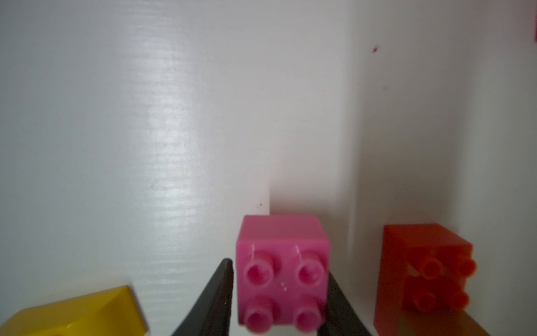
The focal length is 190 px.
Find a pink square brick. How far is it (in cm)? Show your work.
Position in the image: (282, 244)
Edge pixels: (236, 274), (328, 274)
Size in pixels = 328 - 236 = 92 px
Real size ≈ 3.2 cm
Depth = focal length × real size / size in pixels = 190 × 3.2 / 92 = 6.6 cm
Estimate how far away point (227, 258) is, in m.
0.09
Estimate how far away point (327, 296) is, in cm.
7.1
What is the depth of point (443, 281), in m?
0.09
